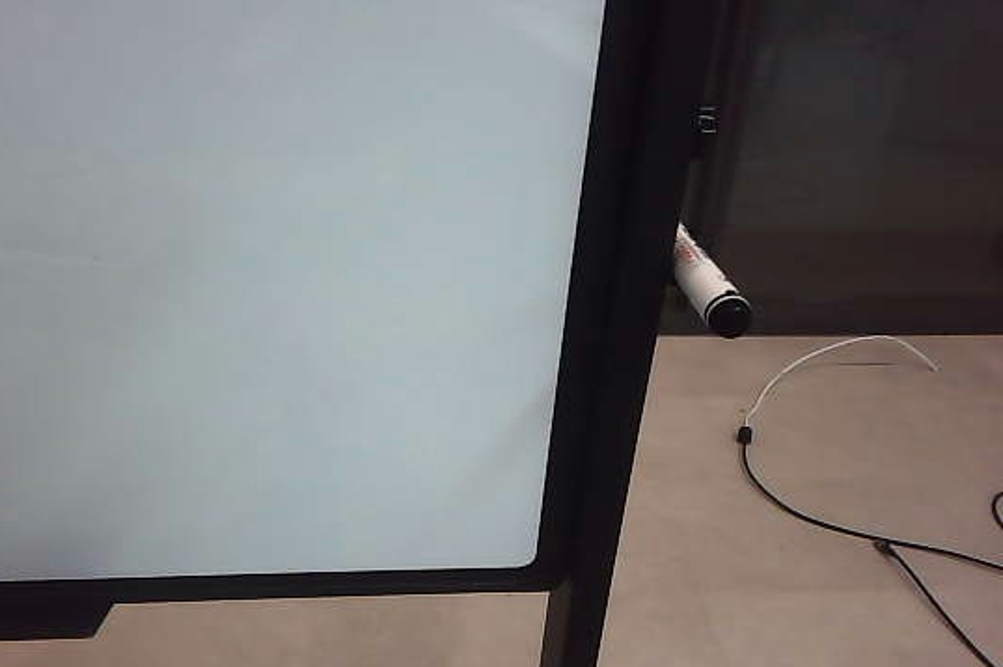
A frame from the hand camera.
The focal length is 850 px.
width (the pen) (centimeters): 1.6
